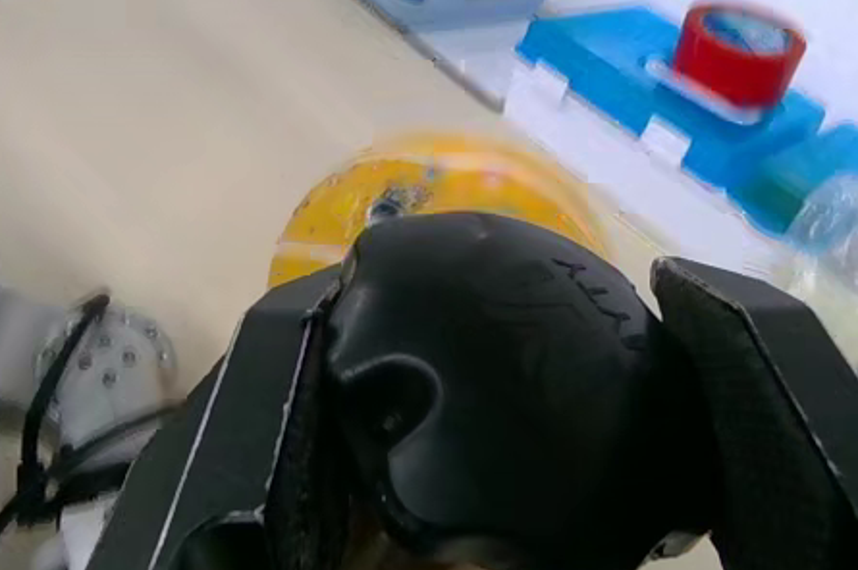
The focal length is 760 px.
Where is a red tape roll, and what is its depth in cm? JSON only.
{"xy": [739, 51], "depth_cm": 57.3}
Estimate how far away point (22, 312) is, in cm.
31.0
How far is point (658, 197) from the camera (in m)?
0.570
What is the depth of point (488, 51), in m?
0.780
